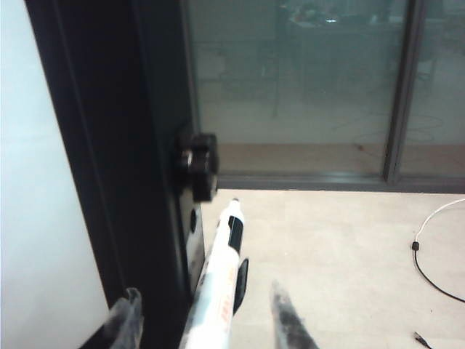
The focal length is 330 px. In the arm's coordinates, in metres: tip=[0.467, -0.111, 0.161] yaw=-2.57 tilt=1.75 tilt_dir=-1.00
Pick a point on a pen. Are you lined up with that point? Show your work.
Pen: at (217, 288)
Going straight down, the gripper lands at: (208, 342)
Error right in the picture ≈ 0.001 m
Error up in the picture ≈ 0.022 m
Picture right, in the arm's axes = (cos(yaw), sin(yaw)) = (cos(-2.57), sin(-2.57)) = (-0.841, -0.541)
Picture up, in the arm's axes = (-sin(yaw), cos(yaw)) = (0.541, -0.841)
Move = error right × picture right + error up × picture up = 0.001 × (-0.841, -0.541) + 0.022 × (0.541, -0.841) = (0.011, -0.019) m
Target = tip + move = (0.467, -0.111) + (0.011, -0.019) = (0.478, -0.130) m
Distance to move = √(0.011² + (-0.019)²) = 0.022 m
Lined up (within 0.02 m)? 0.022 ≥ 0.02, so no
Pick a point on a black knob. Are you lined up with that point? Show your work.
Black knob: at (197, 165)
Going straight down, the gripper lands at: (208, 342)
Error right in the picture ≈ -0.003 m
Error up in the picture ≈ 0.019 m
Picture right, in the arm's axes = (cos(yaw), sin(yaw)) = (cos(-2.57), sin(-2.57)) = (-0.841, -0.541)
Picture up, in the arm's axes = (-sin(yaw), cos(yaw)) = (0.541, -0.841)
Move = error right × picture right + error up × picture up = -0.003 × (-0.841, -0.541) + 0.019 × (0.541, -0.841) = (0.013, -0.014) m
Target = tip + move = (0.467, -0.111) + (0.013, -0.014) = (0.480, -0.125) m
Distance to move = √(0.013² + (-0.014)²) = 0.019 m
Lined up (within 0.02 m)? 0.019 < 0.02, so yes
